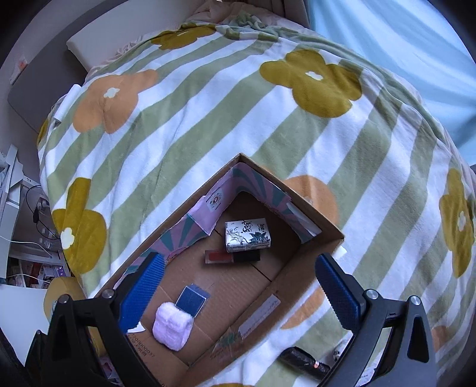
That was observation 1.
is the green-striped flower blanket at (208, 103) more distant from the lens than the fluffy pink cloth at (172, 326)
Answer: yes
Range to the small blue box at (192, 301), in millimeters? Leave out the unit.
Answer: 233
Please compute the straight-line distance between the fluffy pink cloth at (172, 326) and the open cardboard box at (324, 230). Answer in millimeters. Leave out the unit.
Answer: 253
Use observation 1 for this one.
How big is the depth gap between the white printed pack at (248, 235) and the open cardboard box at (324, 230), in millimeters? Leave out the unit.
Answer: 51
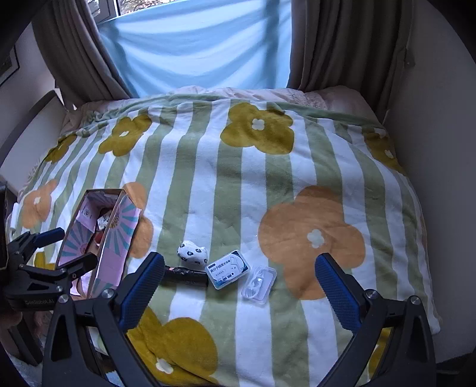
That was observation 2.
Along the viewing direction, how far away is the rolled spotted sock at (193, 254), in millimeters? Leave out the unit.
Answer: 382
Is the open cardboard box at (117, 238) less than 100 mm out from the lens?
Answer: no
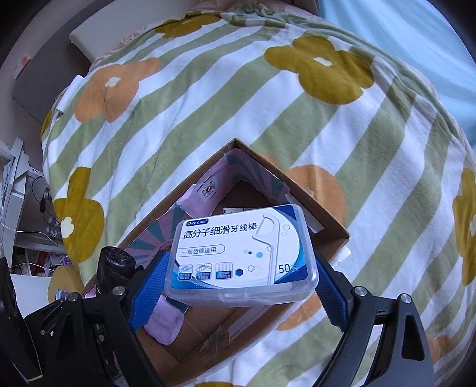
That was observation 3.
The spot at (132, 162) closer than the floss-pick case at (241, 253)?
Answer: no
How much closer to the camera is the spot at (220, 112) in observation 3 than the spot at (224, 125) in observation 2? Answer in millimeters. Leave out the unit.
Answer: 279
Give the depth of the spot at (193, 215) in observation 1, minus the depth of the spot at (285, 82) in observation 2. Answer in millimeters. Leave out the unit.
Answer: -565
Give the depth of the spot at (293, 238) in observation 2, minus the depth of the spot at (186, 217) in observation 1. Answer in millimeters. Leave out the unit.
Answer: 193
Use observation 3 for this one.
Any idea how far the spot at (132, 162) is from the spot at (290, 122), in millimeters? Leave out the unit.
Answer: 302
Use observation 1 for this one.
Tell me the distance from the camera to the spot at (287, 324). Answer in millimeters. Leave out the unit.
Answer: 232
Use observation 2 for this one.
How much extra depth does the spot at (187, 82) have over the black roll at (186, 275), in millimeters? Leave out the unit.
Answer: 472
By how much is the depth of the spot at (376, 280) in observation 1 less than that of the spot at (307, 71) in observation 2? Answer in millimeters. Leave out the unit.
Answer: 418
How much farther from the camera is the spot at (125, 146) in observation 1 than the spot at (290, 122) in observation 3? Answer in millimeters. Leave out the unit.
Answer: 64
